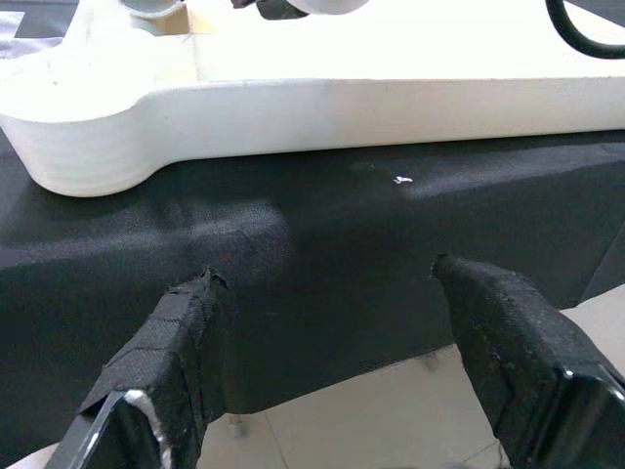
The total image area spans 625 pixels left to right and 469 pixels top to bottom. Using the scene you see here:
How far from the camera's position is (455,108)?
21.0cm

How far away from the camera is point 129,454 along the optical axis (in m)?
0.062

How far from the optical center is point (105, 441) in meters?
0.057

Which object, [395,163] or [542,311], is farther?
[395,163]

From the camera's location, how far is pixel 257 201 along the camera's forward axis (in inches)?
7.38

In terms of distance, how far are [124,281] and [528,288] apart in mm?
152

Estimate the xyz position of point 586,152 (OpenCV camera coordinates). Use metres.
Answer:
(0.165, -0.049, 0.242)

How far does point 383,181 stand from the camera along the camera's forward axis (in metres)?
0.206

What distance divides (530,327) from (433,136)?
175 mm

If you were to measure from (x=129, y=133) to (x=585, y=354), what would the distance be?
0.170 metres

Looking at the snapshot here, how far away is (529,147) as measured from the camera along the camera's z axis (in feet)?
0.790

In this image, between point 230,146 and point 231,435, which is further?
point 231,435

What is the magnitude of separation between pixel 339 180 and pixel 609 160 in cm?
16.9

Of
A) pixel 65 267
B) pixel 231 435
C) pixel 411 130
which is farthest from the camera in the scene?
pixel 231 435

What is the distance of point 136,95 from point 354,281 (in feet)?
0.441

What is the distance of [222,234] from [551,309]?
13.5cm

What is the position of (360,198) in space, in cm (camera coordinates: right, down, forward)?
(2.2, -1.7, 19.6)

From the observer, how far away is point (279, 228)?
0.593ft

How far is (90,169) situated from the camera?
166mm

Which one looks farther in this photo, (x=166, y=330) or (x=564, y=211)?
(x=564, y=211)

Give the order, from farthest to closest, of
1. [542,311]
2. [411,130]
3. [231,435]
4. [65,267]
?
[231,435], [411,130], [65,267], [542,311]

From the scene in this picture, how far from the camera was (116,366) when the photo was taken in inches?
2.58

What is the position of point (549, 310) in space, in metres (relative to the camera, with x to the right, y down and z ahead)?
(0.042, 0.014, 0.072)
